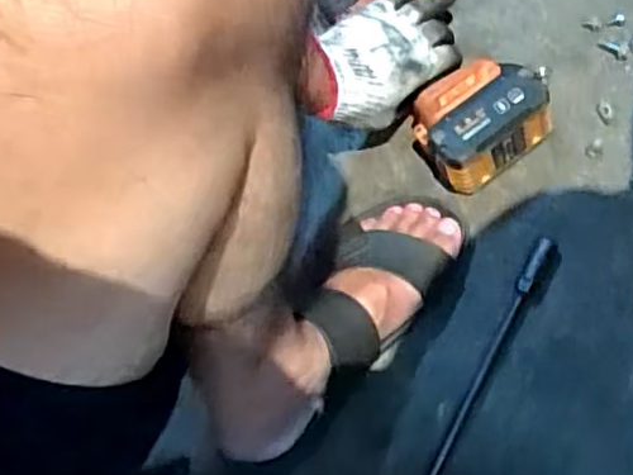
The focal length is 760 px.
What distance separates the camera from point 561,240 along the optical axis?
63.2 cm

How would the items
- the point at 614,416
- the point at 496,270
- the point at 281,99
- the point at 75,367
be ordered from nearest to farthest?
the point at 281,99
the point at 75,367
the point at 614,416
the point at 496,270

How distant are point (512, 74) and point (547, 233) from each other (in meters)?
0.14

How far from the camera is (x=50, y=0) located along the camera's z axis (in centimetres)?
23.3

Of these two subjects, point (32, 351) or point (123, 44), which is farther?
point (32, 351)

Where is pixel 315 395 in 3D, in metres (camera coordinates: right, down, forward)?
(0.005, 0.113, 0.579)

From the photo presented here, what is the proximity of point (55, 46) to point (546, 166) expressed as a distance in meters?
0.49

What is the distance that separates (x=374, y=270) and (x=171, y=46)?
15.52 inches

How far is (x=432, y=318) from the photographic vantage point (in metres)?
0.65

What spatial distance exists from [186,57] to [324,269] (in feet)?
1.33

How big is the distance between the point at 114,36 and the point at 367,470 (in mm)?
463

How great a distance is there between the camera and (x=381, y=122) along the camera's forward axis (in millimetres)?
639

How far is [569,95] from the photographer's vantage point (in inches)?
26.22

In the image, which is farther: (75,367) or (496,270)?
(496,270)

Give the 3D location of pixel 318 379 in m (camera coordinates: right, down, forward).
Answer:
(0.006, 0.099, 0.565)

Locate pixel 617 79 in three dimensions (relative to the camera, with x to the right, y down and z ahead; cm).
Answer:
(27.7, -14.8, 65.8)

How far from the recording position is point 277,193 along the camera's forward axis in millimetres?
331

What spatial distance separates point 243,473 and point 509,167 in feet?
1.07

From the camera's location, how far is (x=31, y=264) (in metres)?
0.31

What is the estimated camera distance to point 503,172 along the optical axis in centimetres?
66.1

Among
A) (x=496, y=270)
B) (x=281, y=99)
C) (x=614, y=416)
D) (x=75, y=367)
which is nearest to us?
(x=281, y=99)

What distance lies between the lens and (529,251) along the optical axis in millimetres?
632
